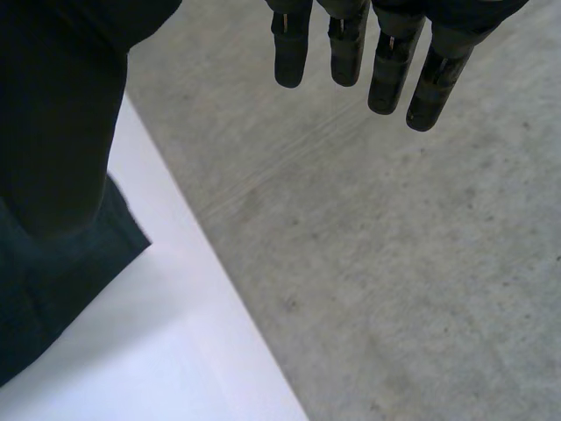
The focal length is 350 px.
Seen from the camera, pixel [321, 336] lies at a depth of 22.1 inches.
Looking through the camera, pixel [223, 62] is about 24.5 inches away.
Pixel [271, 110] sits 23.5 inches from the camera.
